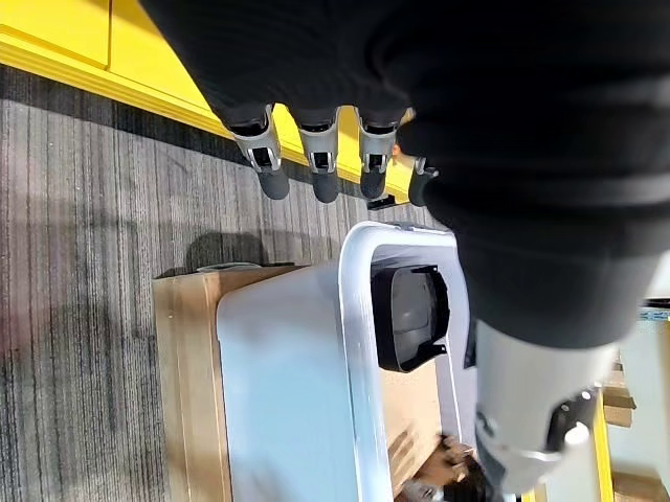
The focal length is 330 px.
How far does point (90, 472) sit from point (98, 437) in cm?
4.6

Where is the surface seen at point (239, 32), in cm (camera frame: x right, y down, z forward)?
(-2.1, -4.7, 6.4)

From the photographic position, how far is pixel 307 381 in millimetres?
317

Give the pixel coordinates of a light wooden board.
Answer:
(186, 387)

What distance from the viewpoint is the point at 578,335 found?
6.2 cm

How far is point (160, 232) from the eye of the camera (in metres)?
0.572

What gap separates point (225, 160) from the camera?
2.245 feet

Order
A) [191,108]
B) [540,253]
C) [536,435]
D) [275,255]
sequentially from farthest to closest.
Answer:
[275,255]
[191,108]
[536,435]
[540,253]

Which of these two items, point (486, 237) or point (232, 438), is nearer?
point (486, 237)

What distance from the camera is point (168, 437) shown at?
536 millimetres

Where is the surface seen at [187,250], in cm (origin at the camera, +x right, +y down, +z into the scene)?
(-28.7, -3.5, 60.5)

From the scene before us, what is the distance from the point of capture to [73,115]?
49.2 centimetres

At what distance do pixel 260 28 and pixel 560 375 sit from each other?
0.092 metres

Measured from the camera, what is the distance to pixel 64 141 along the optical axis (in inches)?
18.93

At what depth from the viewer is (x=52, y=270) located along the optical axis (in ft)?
1.510

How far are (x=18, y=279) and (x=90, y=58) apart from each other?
0.304m

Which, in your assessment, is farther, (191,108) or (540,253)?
(191,108)

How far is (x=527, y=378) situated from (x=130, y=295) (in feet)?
1.955
